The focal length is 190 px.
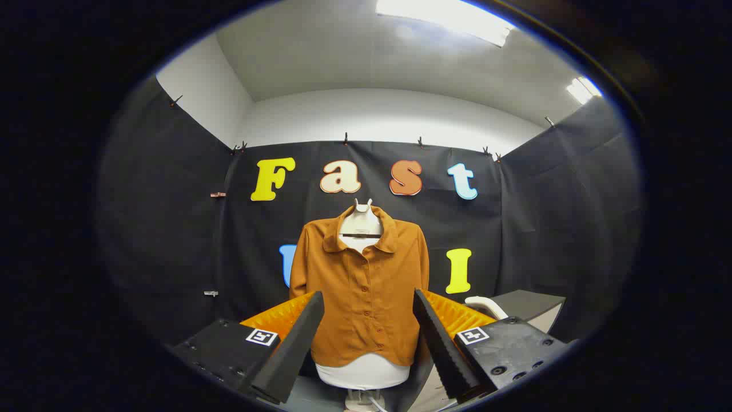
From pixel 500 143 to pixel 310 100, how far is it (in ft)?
7.759

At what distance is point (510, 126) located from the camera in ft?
6.368

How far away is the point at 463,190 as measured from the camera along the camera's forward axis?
1106 mm

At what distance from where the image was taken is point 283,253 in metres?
0.892

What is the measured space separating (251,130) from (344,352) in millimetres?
2178

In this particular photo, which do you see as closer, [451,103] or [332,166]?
[332,166]

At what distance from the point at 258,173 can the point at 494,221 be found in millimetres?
1576

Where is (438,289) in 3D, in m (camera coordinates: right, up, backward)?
(0.398, -0.504, -0.958)

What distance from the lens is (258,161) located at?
3.305 feet

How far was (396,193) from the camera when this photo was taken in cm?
107.3

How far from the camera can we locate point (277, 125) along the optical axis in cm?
154.0

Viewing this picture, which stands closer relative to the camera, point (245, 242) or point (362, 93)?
point (245, 242)

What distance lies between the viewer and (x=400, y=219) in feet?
3.401

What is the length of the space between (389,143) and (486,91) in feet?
7.104

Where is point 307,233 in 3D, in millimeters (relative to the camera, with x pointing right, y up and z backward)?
(-200, -72, -580)

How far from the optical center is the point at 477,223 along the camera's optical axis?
1071mm

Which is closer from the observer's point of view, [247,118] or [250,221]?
[250,221]

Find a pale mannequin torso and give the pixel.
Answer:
(364, 373)
